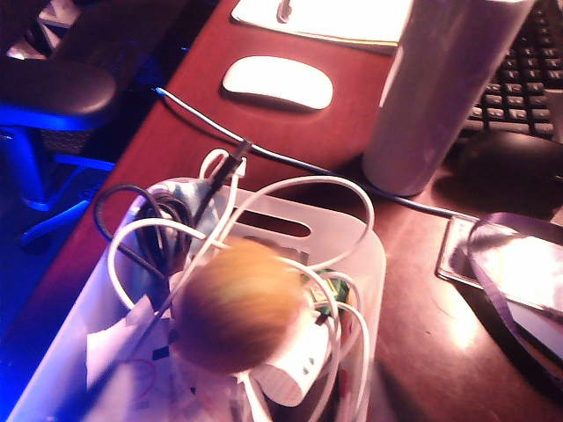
**How far is it from the translucent box near 369,291 over to the kiwi near 239,306? A rough figure will do. Say it as you would aloud.**
Three inches

**How wide should I open the fingers to get around the kiwi near 239,306? A rough figure will do. Say it as you would aloud.**
Two inches

